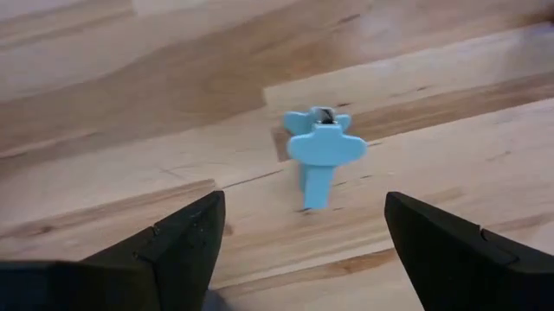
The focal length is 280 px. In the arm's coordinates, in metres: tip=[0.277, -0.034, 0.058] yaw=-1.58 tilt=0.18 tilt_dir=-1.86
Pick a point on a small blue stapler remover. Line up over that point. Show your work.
Small blue stapler remover: pixel (319, 154)
Spot straight below the gripper: (279, 152)
Gap right in the picture ≈ 0.015 m
Gap up in the picture ≈ 0.009 m
Picture right, in the arm's axes = (cos(yaw), sin(yaw)) = (cos(-1.58), sin(-1.58)) = (-0.009, -1.000)
Picture up, in the arm's axes = (-sin(yaw), cos(yaw)) = (1.000, -0.009)
Move = gap right × picture right + gap up × picture up = 0.015 × (-0.009, -1.000) + 0.009 × (1.000, -0.009) = (0.009, -0.015) m
New position = tip + move = (0.277, -0.034) + (0.009, -0.015) = (0.286, -0.049) m
Distance to move = √(0.009² + (-0.015)²) = 0.017 m
Lined up before moving (within 0.02 m)? 0.017 < 0.02, so yes
